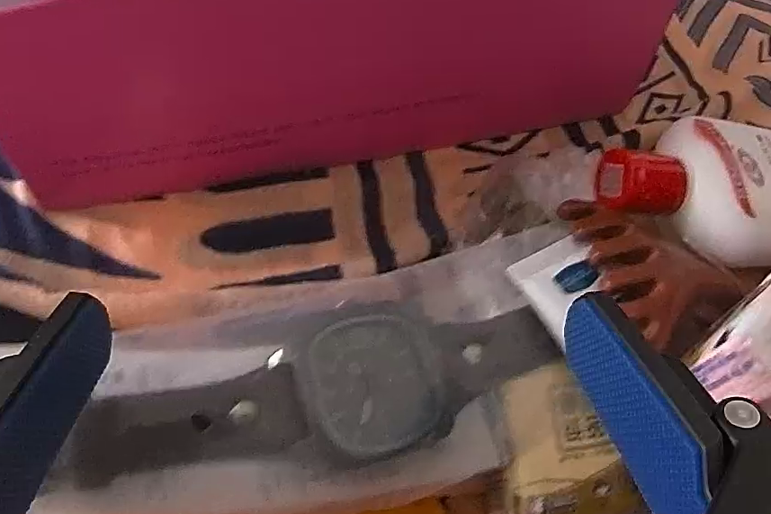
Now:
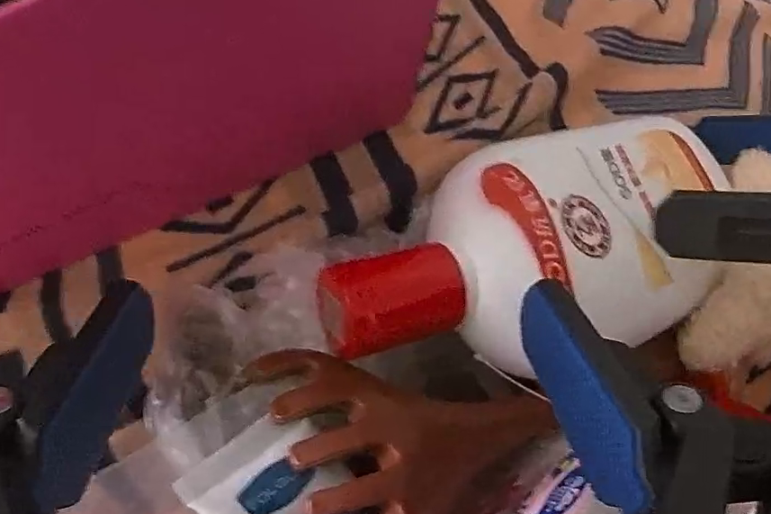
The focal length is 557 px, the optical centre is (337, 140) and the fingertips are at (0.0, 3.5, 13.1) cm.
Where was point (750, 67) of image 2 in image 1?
out of view
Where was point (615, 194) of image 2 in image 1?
[764, 159]
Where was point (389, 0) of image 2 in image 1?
[629, 19]
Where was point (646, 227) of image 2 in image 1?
out of view
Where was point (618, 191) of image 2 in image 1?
[766, 158]
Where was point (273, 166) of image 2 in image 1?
[542, 118]
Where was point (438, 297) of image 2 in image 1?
[674, 178]
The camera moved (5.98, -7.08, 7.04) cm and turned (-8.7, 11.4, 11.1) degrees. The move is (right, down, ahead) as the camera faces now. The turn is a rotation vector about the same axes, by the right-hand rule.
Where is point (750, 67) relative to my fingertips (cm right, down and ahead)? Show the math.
Same point in image 1: out of view, so can't triangulate
Estimated depth ≈ 23.1 cm
Right of the camera ≈ 21.7 cm
Down from the camera ≈ -3.8 cm
Offset = (right, down, depth) - fingertips = (21.7, -3.8, 23.1) - (0.0, 3.5, 13.1) = (21.7, -7.3, 10.0) cm
Between the fingers? no
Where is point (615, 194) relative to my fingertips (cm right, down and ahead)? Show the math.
Same point in image 1: (764, 159)
Lens distortion: too large to triangulate
Estimated depth ≈ 14.8 cm
Right of the camera ≈ 8.1 cm
Down from the camera ≈ 1.6 cm
Offset = (right, down, depth) - fingertips = (8.1, 1.6, 14.8) - (0.0, 3.5, 13.1) = (8.1, -1.9, 1.7) cm
Between the fingers? no
